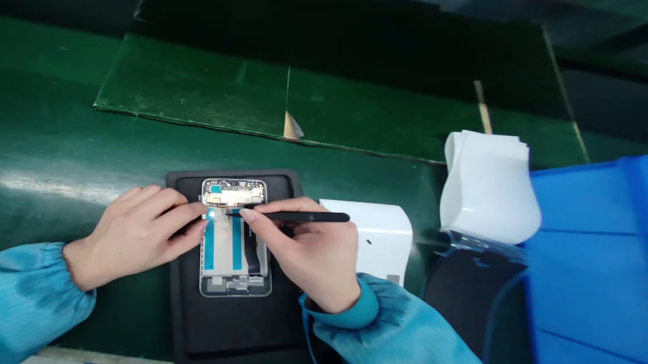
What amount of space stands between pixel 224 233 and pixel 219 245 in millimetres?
17

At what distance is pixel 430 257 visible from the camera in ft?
1.309

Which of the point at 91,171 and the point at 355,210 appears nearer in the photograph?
the point at 91,171

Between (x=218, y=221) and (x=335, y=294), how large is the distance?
12.6cm

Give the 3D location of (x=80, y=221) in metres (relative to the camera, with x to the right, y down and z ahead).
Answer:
(-0.238, 0.062, 0.162)

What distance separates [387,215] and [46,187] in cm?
40.4

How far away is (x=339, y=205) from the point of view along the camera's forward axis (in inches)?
13.18

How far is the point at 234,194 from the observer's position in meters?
0.253

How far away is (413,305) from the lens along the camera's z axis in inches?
10.04

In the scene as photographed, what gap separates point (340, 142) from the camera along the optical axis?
1.165 feet

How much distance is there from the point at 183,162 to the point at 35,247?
0.616ft

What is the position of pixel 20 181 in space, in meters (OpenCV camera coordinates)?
(-0.301, 0.003, 0.127)

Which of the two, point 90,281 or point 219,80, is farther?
point 219,80

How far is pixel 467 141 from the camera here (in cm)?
43.5

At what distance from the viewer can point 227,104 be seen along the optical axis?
279 millimetres

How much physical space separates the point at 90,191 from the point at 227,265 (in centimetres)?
18.8

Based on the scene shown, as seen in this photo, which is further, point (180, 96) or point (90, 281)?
point (180, 96)

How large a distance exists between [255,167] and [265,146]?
0.040 m

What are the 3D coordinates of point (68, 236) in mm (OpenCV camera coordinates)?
(-247, 84, 154)

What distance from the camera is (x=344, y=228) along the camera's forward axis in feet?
0.721

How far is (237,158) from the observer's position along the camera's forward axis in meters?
0.281
